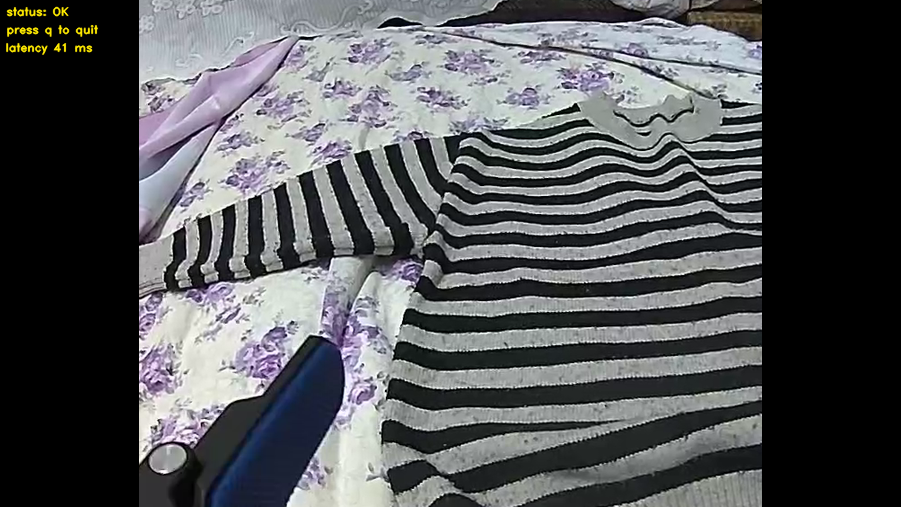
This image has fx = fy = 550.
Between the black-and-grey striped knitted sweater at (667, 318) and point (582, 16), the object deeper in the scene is point (582, 16).
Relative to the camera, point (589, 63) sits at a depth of sixty-three centimetres.
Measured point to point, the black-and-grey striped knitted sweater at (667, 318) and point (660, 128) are twenty-four centimetres apart.
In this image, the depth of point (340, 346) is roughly thirty-six centimetres.
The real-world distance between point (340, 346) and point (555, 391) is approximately fourteen centimetres.
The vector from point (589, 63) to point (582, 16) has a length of twenty-one centimetres.
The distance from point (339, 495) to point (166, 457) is twenty-two centimetres.
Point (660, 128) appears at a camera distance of forty-nine centimetres.
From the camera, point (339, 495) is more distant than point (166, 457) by nineteen centimetres.
